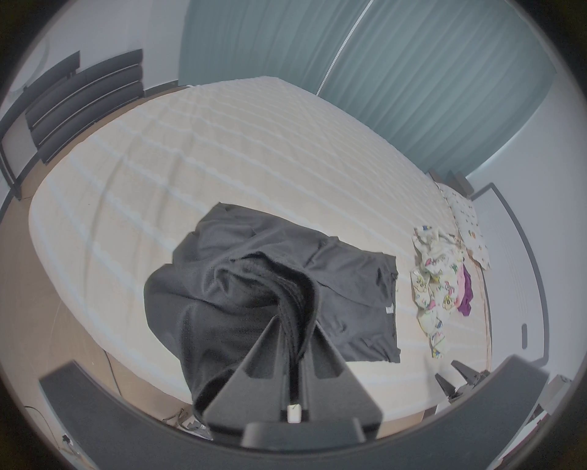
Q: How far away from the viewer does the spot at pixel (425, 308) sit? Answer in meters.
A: 0.285m
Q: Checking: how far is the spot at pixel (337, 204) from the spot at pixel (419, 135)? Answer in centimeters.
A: 150.1cm
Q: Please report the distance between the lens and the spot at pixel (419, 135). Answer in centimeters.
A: 104.6cm
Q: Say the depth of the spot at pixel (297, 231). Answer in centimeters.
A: 26.2cm
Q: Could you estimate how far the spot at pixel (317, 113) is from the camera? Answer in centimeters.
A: 64.8cm
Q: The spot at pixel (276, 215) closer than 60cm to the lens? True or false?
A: true
